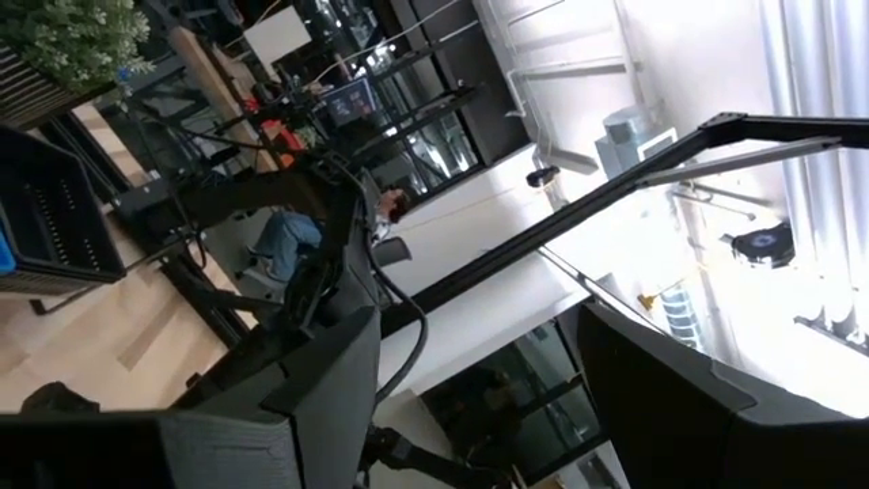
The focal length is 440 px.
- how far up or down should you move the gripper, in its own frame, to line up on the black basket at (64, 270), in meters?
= down: 0.093
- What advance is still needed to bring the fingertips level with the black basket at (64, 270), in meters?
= 0.254
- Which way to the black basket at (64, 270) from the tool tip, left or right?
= left
